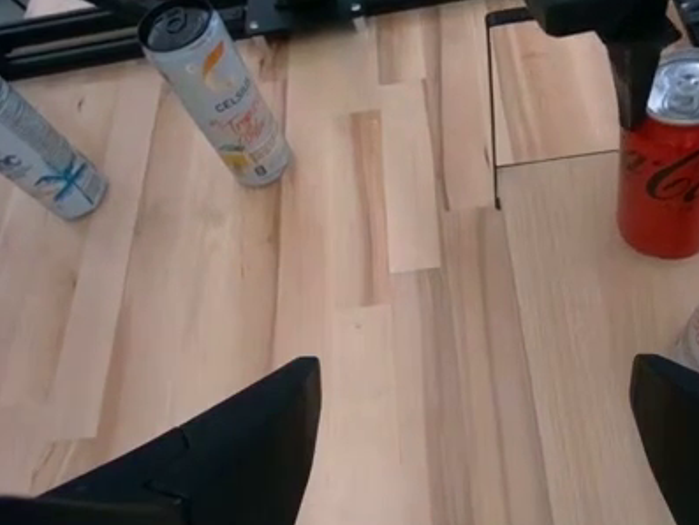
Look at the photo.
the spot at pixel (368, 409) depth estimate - 41 cm
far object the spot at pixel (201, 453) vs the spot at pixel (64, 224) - The spot at pixel (64, 224)
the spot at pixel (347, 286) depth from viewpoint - 47 cm
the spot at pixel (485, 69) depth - 54 cm
